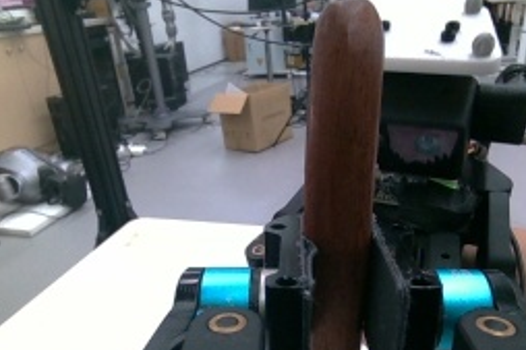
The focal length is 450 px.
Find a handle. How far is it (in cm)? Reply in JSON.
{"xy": [348, 40], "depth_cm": 8.0}
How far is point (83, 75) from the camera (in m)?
1.260
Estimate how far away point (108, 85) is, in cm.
355.0
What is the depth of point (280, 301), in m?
0.076
